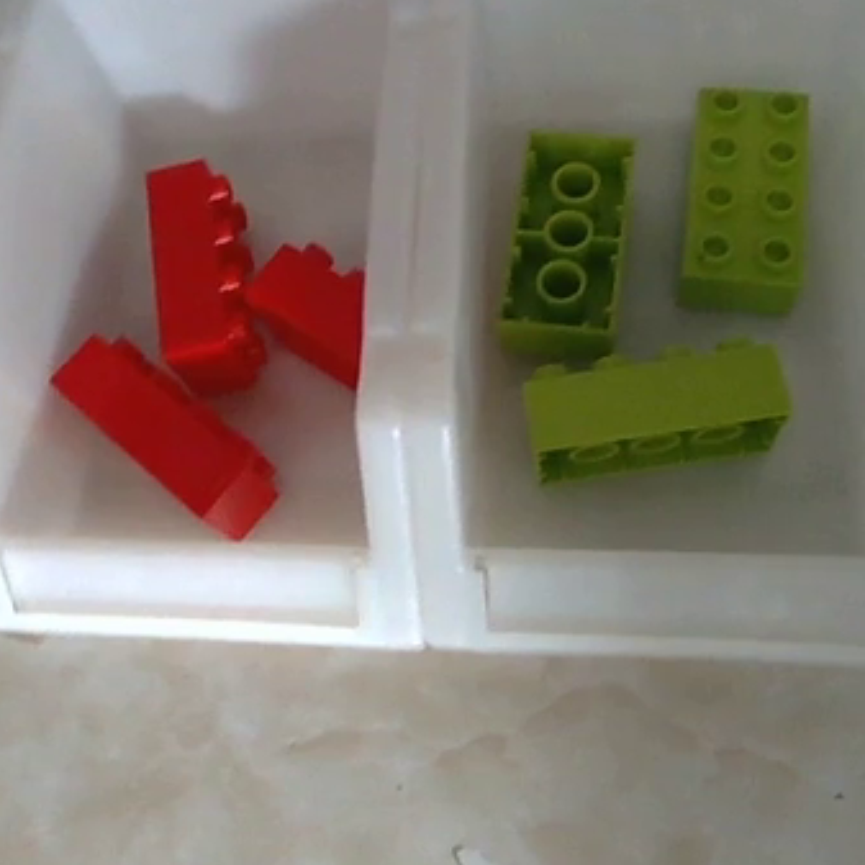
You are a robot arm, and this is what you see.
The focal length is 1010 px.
Q1. Does a push to the right in the image carry the lime green lego near column 750, row 162 toward or away from the lime green brick near column 560, row 299?
A1. away from

Q2. Facing the camera, which way do I nudge the lime green brick near column 560, row 299 so it gets nearer the lime green lego near column 750, row 162, my right or left?
A2. left

